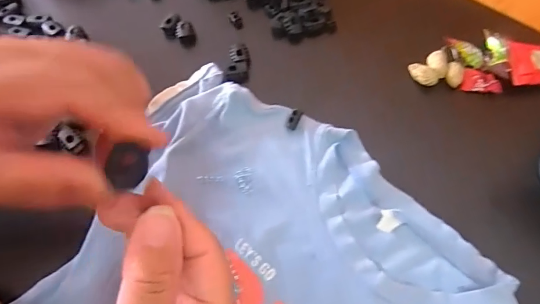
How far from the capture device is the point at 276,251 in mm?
292

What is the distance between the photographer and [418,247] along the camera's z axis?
0.926 ft

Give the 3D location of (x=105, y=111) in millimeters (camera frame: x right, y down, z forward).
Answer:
(-66, -17, 165)

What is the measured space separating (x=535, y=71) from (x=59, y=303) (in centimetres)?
41.2

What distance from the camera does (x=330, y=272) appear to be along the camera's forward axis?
0.279 meters

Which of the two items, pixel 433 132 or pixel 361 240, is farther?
pixel 433 132

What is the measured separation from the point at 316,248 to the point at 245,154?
0.311ft

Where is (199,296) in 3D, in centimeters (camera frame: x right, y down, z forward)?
(-3.1, 6.4, 18.5)

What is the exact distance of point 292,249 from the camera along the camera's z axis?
29.0cm

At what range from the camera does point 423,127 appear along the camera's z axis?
39.2cm

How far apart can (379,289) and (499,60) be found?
0.733 ft

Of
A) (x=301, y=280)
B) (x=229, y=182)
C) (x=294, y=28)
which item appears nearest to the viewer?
(x=301, y=280)

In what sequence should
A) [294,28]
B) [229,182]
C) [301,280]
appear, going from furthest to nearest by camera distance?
[294,28] > [229,182] > [301,280]

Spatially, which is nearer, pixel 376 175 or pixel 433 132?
pixel 376 175

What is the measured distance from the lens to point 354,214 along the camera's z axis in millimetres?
295

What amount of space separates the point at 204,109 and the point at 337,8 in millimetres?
183

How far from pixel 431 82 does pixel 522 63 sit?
0.267 feet

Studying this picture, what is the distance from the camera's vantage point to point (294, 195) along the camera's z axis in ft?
1.014

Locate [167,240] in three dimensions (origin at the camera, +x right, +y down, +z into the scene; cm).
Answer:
(-4.3, 3.7, 17.7)

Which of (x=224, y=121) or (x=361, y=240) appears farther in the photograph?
(x=224, y=121)

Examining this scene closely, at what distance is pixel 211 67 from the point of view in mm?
367

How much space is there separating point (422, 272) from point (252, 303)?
0.118 metres

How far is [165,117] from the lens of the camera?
0.344 m
